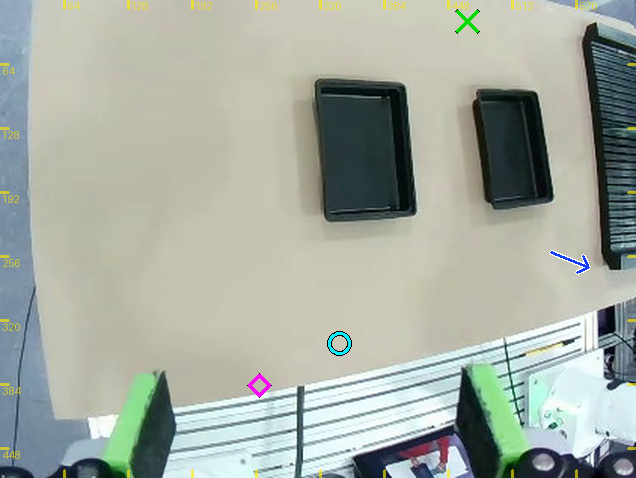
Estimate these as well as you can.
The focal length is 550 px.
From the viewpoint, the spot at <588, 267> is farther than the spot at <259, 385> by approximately 24.7cm.
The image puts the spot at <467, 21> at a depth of 82.8cm.
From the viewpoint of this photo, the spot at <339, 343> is 72.8cm away.
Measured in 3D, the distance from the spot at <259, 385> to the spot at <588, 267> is 64.3cm.
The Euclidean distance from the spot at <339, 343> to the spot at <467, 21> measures 55.4cm.
